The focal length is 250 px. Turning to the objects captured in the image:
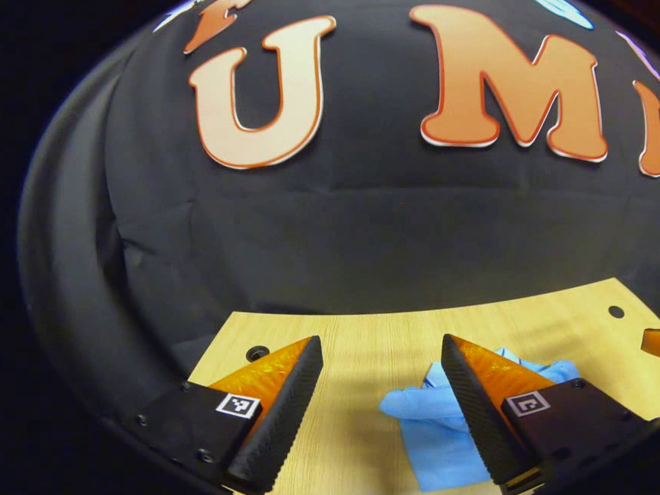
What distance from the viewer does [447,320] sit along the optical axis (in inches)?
18.86

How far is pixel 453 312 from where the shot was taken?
0.497 m

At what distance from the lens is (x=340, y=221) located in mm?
429

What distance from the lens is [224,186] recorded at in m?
0.454

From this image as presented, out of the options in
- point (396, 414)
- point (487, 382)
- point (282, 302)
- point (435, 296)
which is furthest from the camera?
point (282, 302)

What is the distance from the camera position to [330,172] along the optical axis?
385 mm

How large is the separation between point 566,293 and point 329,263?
63.7 cm

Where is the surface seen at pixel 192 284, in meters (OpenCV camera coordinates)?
(-0.362, 0.105, 0.556)

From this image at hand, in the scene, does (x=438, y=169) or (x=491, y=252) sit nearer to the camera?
(x=438, y=169)

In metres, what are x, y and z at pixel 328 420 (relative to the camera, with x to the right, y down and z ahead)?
(-0.022, 0.319, 0.304)

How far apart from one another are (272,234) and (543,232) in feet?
1.768

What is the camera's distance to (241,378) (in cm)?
9.7

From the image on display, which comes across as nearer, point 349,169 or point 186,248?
point 349,169

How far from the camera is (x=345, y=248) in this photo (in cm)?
45.6

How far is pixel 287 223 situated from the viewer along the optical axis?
1.500ft

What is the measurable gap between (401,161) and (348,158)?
8.4 centimetres

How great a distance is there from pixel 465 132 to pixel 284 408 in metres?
0.398
